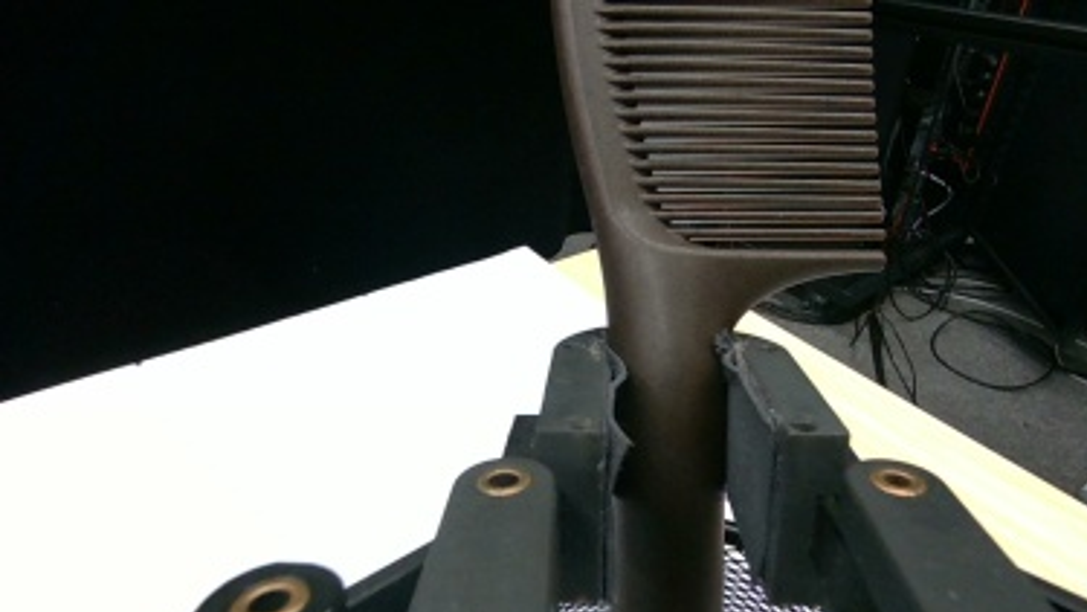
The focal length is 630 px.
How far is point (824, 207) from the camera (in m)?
0.103
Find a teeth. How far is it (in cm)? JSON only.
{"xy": [740, 79], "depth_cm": 9.9}
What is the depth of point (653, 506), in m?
0.098
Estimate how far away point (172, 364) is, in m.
0.340
